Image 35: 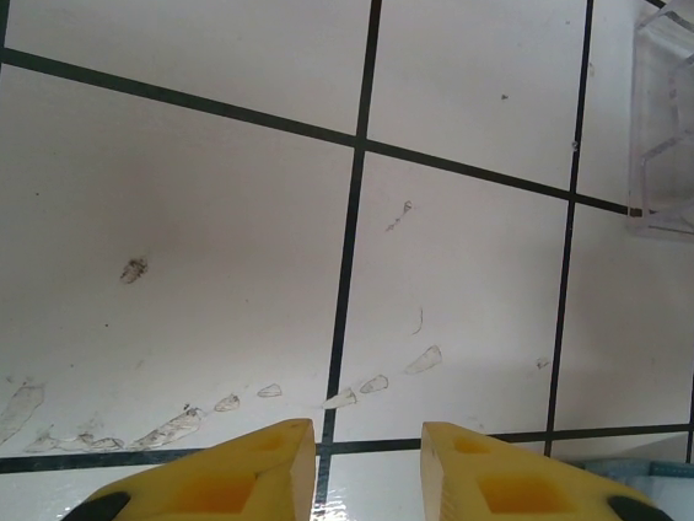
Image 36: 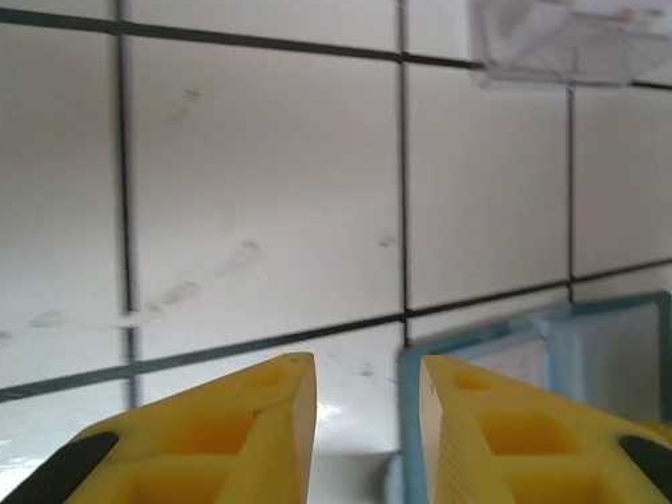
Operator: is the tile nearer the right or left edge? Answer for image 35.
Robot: Right
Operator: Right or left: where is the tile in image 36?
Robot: Left
